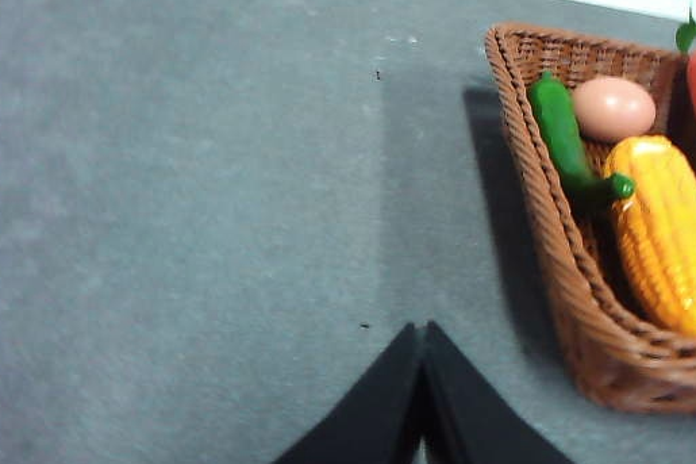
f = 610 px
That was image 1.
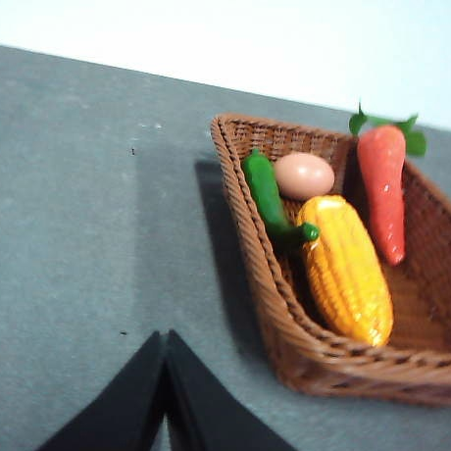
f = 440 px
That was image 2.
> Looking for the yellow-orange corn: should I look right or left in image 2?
right
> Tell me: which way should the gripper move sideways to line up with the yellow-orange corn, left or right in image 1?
right
